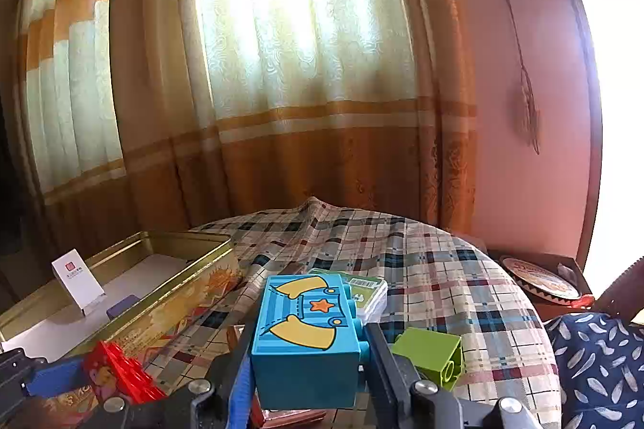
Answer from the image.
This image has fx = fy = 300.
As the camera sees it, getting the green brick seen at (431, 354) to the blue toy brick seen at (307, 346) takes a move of 7 cm to the left, 2 cm up and 5 cm back.
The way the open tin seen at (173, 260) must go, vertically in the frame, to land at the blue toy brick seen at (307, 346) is down.
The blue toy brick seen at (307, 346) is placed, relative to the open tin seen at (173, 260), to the right in this shot.
